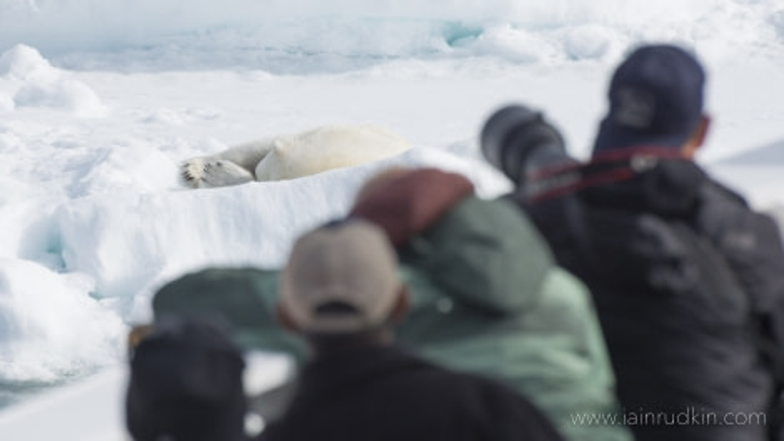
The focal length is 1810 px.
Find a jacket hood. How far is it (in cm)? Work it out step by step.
Location: (482, 256)
Opposite edges: (414, 238), (546, 273)
Size in pixels = sqrt((546 - 414)^2 + (273 - 238)^2) = 137 px
True size ≈ 28.4 cm
Distance from the camera = focal length * true size / size in pixels = 1810 * 28.4 / 137 = 375.2 cm
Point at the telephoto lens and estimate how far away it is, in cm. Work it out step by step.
Location: (521, 142)
Opposite edges: (482, 131), (571, 159)
Size in pixels = sqrt((571 - 482)^2 + (159 - 131)^2) = 93 px
True size ≈ 23.2 cm
Distance from the camera = focal length * true size / size in pixels = 1810 * 23.2 / 93 = 451.5 cm
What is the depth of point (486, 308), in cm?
379.2
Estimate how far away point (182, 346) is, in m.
3.510
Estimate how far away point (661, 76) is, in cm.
427.2
